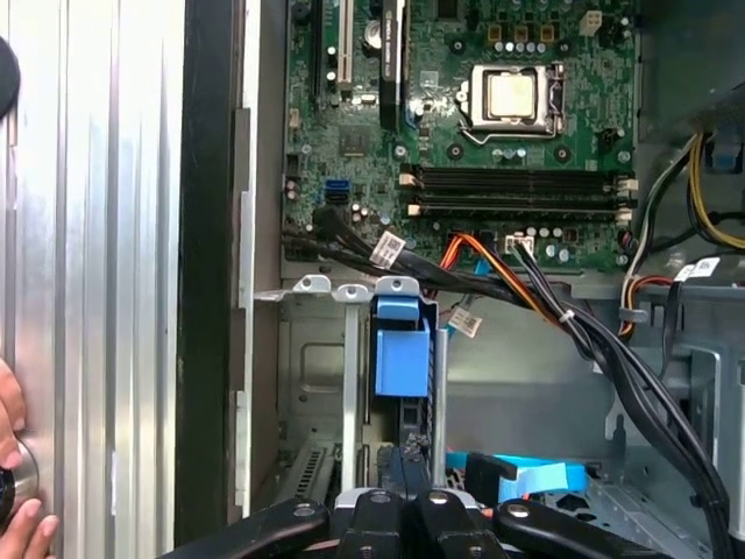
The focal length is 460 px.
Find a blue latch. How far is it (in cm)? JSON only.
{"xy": [402, 358], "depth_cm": 18.4}
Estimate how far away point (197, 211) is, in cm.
16.7
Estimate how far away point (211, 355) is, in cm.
16.8
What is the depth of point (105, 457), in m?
0.347
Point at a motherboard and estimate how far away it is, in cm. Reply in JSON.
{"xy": [446, 117], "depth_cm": 32.2}
